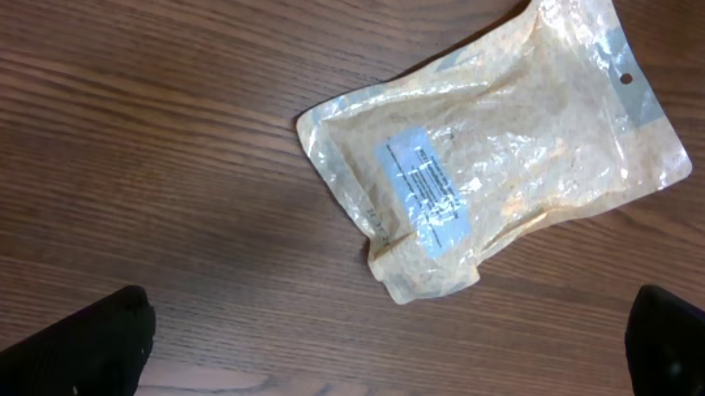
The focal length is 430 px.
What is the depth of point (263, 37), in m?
0.258
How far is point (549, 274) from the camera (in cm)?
31.2
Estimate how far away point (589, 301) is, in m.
0.321
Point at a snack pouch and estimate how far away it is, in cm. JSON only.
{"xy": [485, 149], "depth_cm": 26.1}
